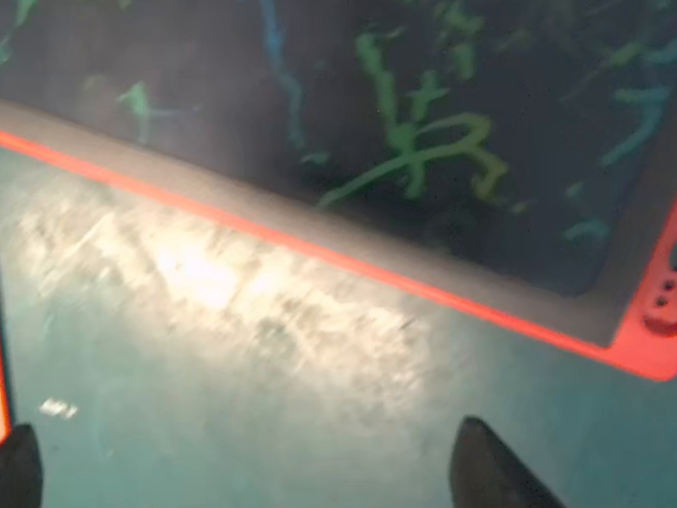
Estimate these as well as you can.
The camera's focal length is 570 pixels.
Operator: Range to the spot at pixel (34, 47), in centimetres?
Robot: 14.1 cm.
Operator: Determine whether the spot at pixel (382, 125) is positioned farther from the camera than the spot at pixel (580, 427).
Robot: No.
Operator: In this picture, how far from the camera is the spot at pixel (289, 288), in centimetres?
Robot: 16.0 cm.
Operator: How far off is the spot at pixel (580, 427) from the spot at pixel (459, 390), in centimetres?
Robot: 2.9 cm.
